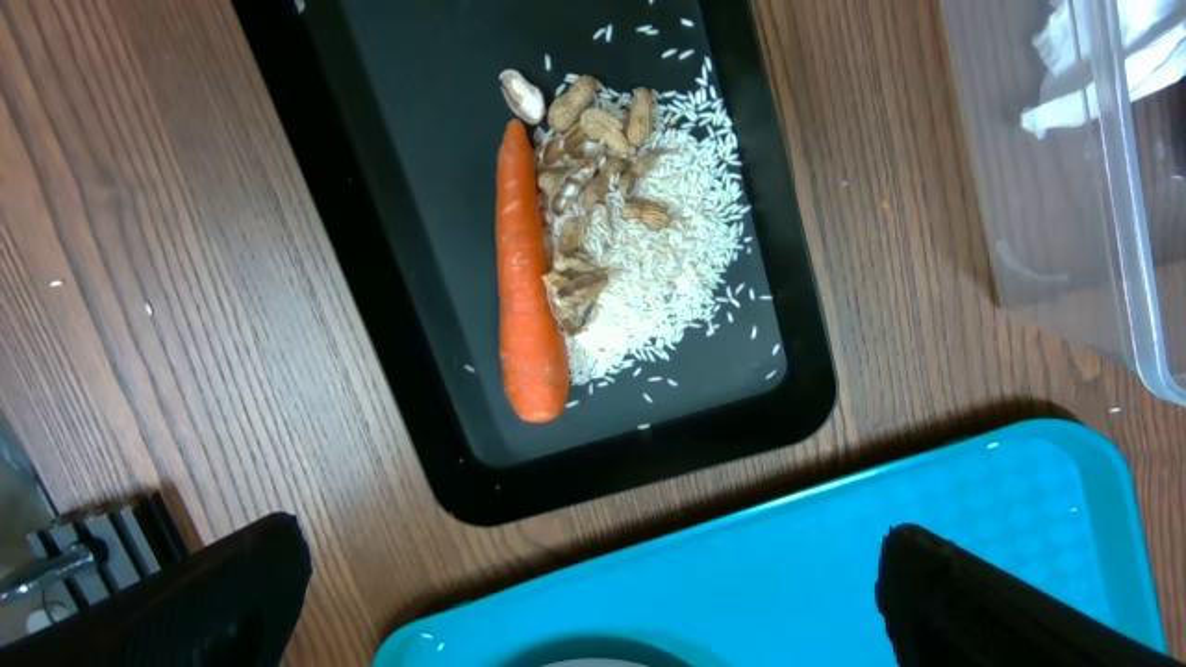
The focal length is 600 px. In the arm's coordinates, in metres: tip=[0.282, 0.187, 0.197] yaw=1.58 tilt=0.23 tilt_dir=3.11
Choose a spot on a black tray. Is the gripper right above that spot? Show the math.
Black tray: pixel (380, 67)
Where the gripper would land: (590, 322)
Error right in the picture ≈ -0.095 m
Error up in the picture ≈ 0.110 m
Picture right, in the arm's axes = (cos(yaw), sin(yaw)) = (cos(1.58), sin(1.58)) = (-0.009, 1.000)
Picture up, in the arm's axes = (-sin(yaw), cos(yaw)) = (-1.000, -0.009)
Move = error right × picture right + error up × picture up = -0.095 × (-0.009, 1.000) + 0.110 × (-1.000, -0.009) = (-0.109, -0.096) m
Goal = tip + move = (0.282, 0.187) + (-0.109, -0.096) = (0.173, 0.091) m
Distance to move = √((-0.109)² + (-0.096)²) = 0.145 m
Lined up (within 0.02 m)? 0.145 ≥ 0.02, so no
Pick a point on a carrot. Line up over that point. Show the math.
Carrot: pixel (532, 351)
Where the gripper would land: (590, 322)
Error right in the picture ≈ -0.026 m
Error up in the picture ≈ -0.013 m
Picture right, in the arm's axes = (cos(yaw), sin(yaw)) = (cos(1.58), sin(1.58)) = (-0.009, 1.000)
Picture up, in the arm's axes = (-sin(yaw), cos(yaw)) = (-1.000, -0.009)
Move = error right × picture right + error up × picture up = -0.026 × (-0.009, 1.000) + (-0.013) × (-1.000, -0.009) = (0.013, -0.026) m
Goal = tip + move = (0.282, 0.187) + (0.013, -0.026) = (0.295, 0.161) m
Distance to move = √(0.013² + (-0.026)²) = 0.029 m
Lined up to begin with (within 0.02 m)? 0.029 ≥ 0.02, so no
